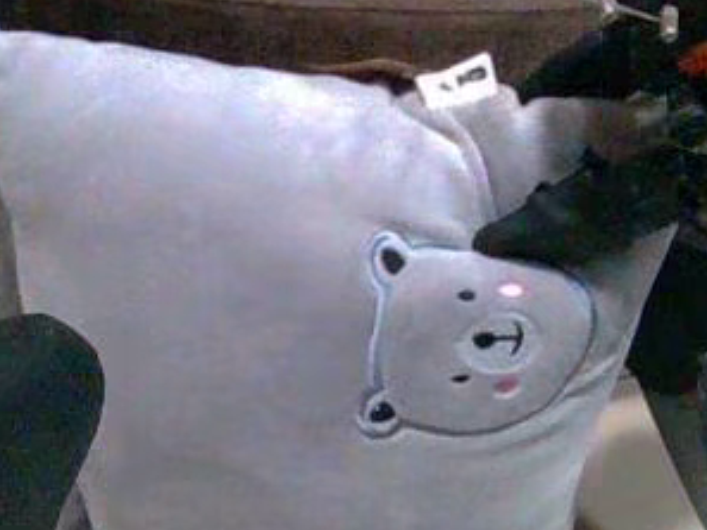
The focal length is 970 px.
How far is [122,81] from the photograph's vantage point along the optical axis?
0.331m

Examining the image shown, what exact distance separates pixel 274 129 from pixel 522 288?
9.8 centimetres

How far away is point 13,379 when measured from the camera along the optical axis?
7.9 cm

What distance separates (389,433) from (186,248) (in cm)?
10.0

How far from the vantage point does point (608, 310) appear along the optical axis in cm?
34.4

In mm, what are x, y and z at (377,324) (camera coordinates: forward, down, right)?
(333, 21, 8)

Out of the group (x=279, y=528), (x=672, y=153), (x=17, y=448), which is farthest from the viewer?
(x=279, y=528)

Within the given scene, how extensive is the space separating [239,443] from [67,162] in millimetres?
123

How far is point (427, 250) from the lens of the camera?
0.323 metres

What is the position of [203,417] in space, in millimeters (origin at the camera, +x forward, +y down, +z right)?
(366, 58, -57)

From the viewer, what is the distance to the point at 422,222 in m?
0.322

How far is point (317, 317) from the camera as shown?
33.4 cm

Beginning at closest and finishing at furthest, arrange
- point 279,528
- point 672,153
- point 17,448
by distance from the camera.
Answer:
point 17,448 → point 672,153 → point 279,528

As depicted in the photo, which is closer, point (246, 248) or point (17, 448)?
point (17, 448)

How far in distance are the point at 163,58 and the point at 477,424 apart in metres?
0.172

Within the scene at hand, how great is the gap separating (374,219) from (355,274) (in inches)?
0.77

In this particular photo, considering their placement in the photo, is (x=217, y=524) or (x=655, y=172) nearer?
(x=655, y=172)

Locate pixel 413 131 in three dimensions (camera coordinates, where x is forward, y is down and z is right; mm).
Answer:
(320, -43, 19)

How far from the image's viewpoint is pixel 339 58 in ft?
1.357

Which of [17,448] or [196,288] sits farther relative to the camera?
[196,288]

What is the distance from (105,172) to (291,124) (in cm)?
6.8

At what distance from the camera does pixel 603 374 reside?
0.363 meters

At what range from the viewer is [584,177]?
313 millimetres
